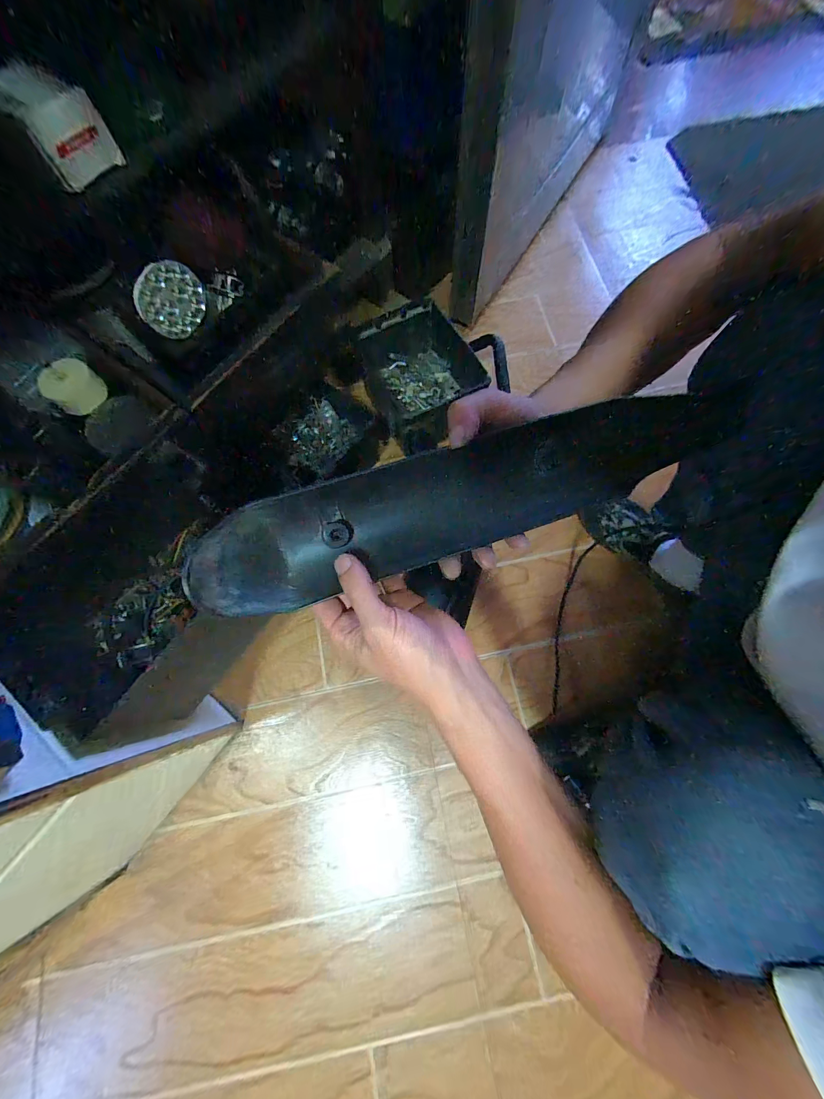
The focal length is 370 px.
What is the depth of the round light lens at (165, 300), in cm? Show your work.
Edges: (169, 260), (169, 339)
Physical size ≈ 10.0 cm
Size in the image = 339 - 260 = 79 px
Distance from the camera = focal length · physical size / size in the image = 370 · 10.0 / 79 = 46.8 cm
